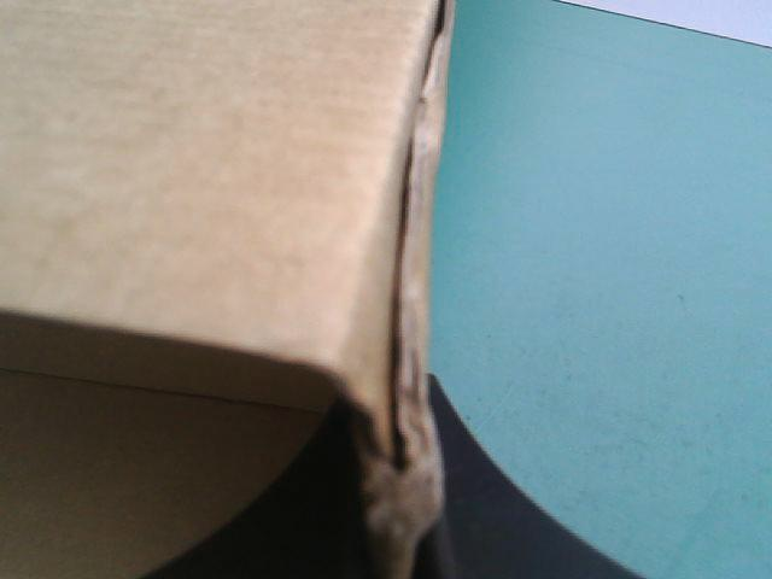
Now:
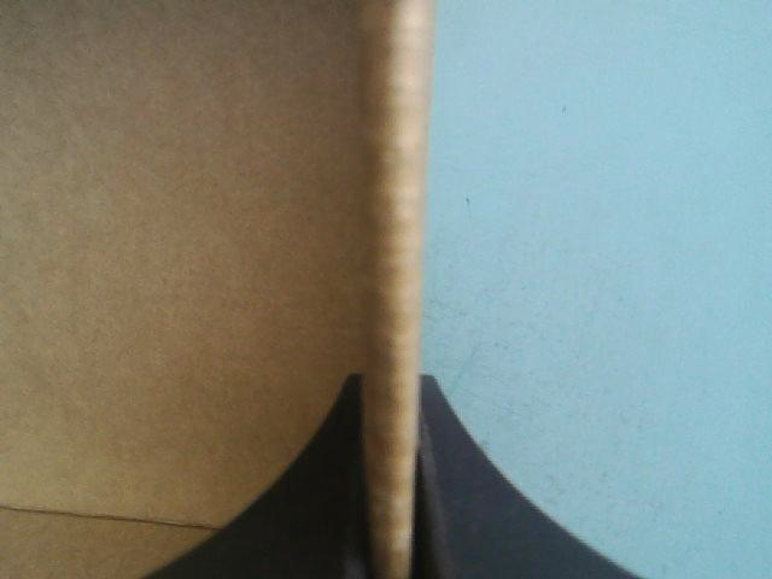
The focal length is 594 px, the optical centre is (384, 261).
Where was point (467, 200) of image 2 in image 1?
[658, 279]
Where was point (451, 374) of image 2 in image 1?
[651, 509]
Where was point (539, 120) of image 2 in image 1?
[745, 202]
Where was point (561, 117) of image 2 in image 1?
out of view
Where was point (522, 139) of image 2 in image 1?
[726, 220]
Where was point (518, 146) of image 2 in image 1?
[721, 227]
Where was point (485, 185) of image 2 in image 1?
[682, 264]
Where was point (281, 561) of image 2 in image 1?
on the gripper
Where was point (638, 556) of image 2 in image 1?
out of view
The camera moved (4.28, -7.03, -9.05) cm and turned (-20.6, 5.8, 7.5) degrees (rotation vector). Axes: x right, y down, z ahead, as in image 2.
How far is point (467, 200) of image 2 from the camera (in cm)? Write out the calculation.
Match in image 1: (658, 279)
Lens distortion: small
With the camera's turn undone = (658, 279) rotated by (20.6, -5.8, -7.5) degrees = (589, 28)
Parallax in y = 28 - 200 = -172 px
Pixels from centre = 28 - 261 = -233 px
Depth = (focal length × move down - pixels from centre × move ahead) / parallax = (594 × (-7.03) - (-233) × (-9.05)) / (-172) = (-4175.82 - 2108.65) / (-172) = -6284.47 / (-172) = 36.5 cm
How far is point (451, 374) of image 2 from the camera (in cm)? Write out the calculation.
Match in image 1: (651, 509)
Lens distortion: small
With the camera's turn undone = (651, 509) rotated by (20.6, -5.8, -7.5) degrees = (580, 249)
Parallax in x = 580 - 451 = 129 px
Pixels from centre = 580 - 384 = 196 px
Depth = (focal length × move right - pixels from centre × move ahead) / parallax = (594 × 4.28 - 196 × (-9.05)) / 129 = (2542.32 - (-1773.8)) / 129 = 4316.12 / 129 = 33.5 cm
